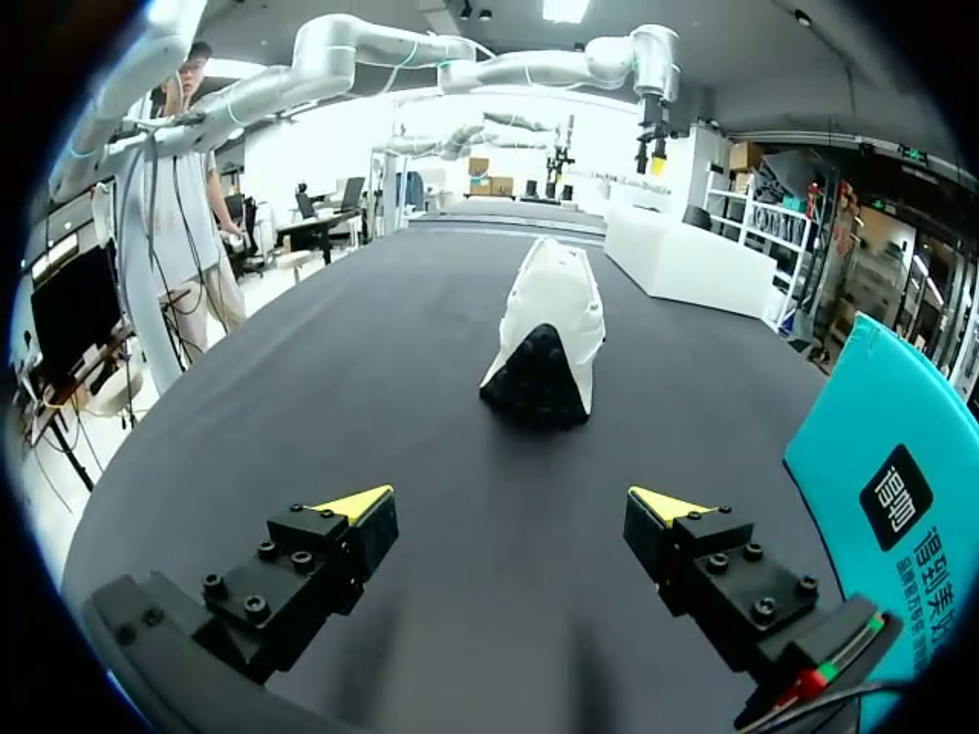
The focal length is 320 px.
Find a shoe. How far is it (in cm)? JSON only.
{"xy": [546, 332], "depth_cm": 21.0}
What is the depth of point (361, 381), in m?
0.27
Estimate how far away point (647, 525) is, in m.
0.09
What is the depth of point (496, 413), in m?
0.26
